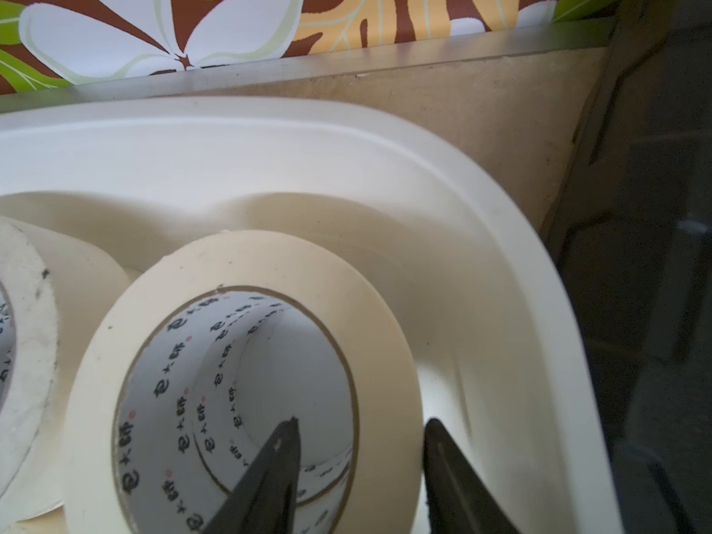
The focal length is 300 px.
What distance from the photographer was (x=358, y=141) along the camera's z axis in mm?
91

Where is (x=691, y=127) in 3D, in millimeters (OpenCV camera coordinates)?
(103, -40, 91)

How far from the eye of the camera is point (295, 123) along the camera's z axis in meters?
0.093

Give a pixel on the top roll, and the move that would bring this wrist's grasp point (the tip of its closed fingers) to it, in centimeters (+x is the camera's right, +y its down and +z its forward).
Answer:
(255,264), offset (-3.4, -5.1, 0.4)

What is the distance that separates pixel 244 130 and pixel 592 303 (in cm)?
12.1

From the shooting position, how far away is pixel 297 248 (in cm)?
9.9

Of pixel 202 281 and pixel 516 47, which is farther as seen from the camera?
pixel 516 47

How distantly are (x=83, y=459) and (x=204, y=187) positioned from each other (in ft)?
0.320

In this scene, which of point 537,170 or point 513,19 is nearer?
point 537,170

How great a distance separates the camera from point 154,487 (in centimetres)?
10.3

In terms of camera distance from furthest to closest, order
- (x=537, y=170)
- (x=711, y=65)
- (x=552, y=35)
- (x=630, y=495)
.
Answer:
(x=552, y=35), (x=537, y=170), (x=711, y=65), (x=630, y=495)

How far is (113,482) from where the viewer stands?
0.301 ft

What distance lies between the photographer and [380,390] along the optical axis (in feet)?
0.286

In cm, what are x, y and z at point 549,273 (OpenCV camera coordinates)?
(4.7, 0.2, 7.2)

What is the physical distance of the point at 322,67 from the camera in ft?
0.760

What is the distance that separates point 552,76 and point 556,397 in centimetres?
19.7

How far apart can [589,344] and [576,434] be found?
1.28 inches

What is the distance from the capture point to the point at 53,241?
121mm
